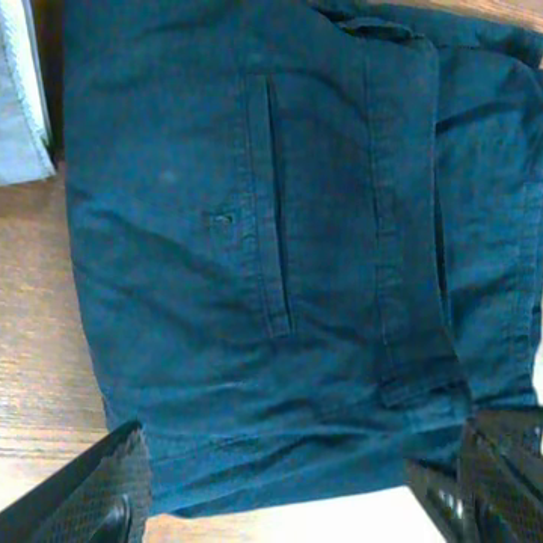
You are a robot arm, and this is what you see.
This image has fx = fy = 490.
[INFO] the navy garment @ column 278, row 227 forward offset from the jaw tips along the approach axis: 18cm
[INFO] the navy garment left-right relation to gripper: Left
